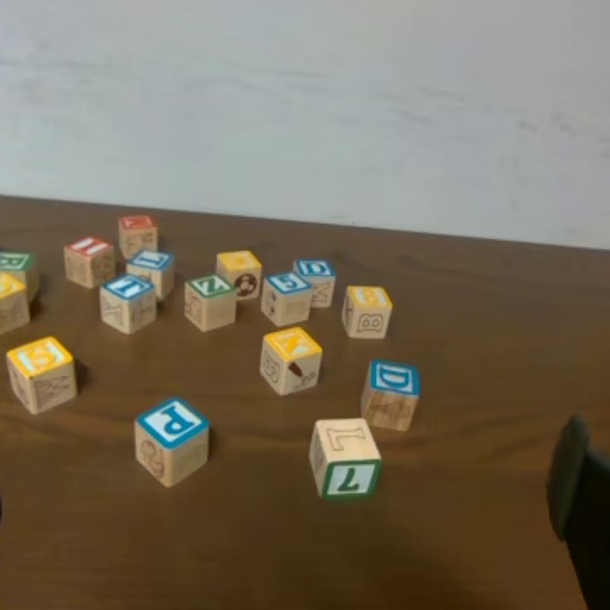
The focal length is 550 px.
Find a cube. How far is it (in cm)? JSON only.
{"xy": [344, 454], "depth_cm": 28.8}
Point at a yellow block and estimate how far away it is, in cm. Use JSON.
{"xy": [43, 354], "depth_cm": 33.2}
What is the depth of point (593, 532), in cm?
8.3
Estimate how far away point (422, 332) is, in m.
0.453
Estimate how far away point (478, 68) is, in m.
0.548
